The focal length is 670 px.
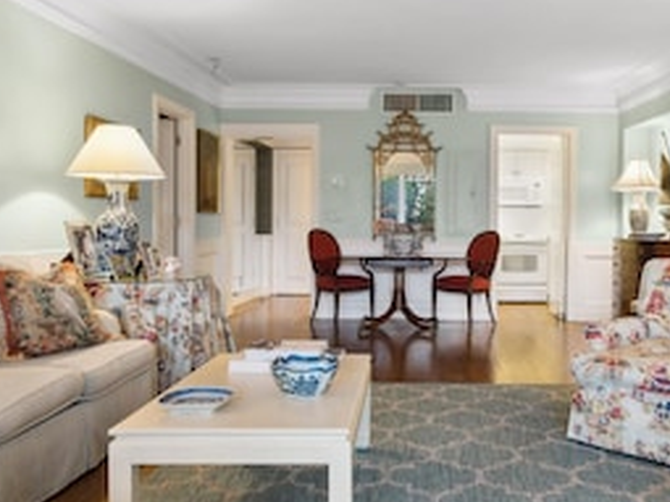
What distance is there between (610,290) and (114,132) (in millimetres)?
5208

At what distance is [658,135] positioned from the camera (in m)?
6.29

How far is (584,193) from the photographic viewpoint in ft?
22.5

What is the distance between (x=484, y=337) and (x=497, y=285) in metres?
2.34

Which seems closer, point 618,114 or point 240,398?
point 240,398

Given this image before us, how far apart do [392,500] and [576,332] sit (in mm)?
4126

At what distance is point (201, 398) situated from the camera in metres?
2.27

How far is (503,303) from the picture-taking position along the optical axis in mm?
8137

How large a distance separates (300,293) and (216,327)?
17.7ft

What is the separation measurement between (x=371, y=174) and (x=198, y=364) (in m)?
3.72

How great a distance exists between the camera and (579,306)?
270 inches

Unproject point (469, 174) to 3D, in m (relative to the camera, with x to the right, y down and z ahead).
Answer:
(1.47, -0.82, 6.96)

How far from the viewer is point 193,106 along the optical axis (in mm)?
6423

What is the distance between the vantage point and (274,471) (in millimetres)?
2895

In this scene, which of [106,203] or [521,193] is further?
[521,193]

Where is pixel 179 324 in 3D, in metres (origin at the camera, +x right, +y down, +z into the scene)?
(-0.80, 0.39, 3.78)

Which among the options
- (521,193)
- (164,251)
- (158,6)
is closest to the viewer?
(158,6)

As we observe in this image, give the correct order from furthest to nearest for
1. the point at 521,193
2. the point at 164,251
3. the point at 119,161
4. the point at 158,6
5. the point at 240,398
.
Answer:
the point at 521,193, the point at 164,251, the point at 158,6, the point at 119,161, the point at 240,398

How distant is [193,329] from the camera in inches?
150

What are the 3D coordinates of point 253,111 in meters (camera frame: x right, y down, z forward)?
(-0.80, -1.48, 7.14)

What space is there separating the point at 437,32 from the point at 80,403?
351cm

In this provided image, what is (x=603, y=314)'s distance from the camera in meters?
6.91

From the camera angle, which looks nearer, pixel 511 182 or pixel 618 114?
pixel 618 114
